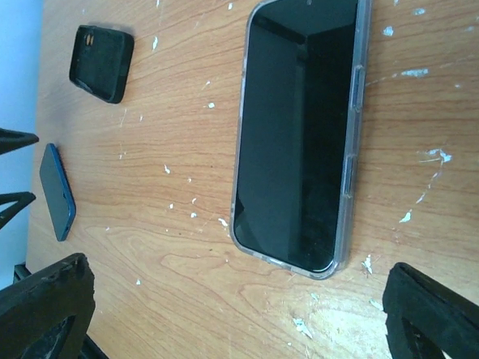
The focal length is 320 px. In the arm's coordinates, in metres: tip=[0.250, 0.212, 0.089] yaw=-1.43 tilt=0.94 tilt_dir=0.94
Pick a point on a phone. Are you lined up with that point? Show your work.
Phone: pixel (306, 40)
Where the gripper would land if lowered straight down: (355, 244)
Error right in the picture ≈ -0.016 m
Error up in the picture ≈ 0.104 m
Picture right, in the arm's axes = (cos(yaw), sin(yaw)) = (cos(-1.43), sin(-1.43)) = (0.140, -0.990)
Picture up, in the arm's axes = (-sin(yaw), cos(yaw)) = (0.990, 0.140)
Move = error right * picture right + error up * picture up = -0.016 * (0.140, -0.990) + 0.104 * (0.990, 0.140) = (0.101, 0.030) m
Goal = tip + move = (0.250, 0.212) + (0.101, 0.030) = (0.351, 0.242) m
Distance to move = sqrt(0.101^2 + 0.030^2) = 0.105 m
Lined up (within 0.02 m)? 0.105 >= 0.02, so no
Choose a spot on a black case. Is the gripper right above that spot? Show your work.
Black case: pixel (101, 55)
Where the gripper would land if lowered straight down: (355, 244)
Error right in the picture ≈ -0.291 m
Error up in the picture ≈ 0.192 m
Picture right, in the arm's axes = (cos(yaw), sin(yaw)) = (cos(-1.43), sin(-1.43)) = (0.140, -0.990)
Picture up, in the arm's axes = (-sin(yaw), cos(yaw)) = (0.990, 0.140)
Move = error right * picture right + error up * picture up = -0.291 * (0.140, -0.990) + 0.192 * (0.990, 0.140) = (0.149, 0.315) m
Goal = tip + move = (0.250, 0.212) + (0.149, 0.315) = (0.399, 0.527) m
Distance to move = sqrt(0.149^2 + 0.315^2) = 0.348 m
Lined up (within 0.02 m)? 0.348 >= 0.02, so no
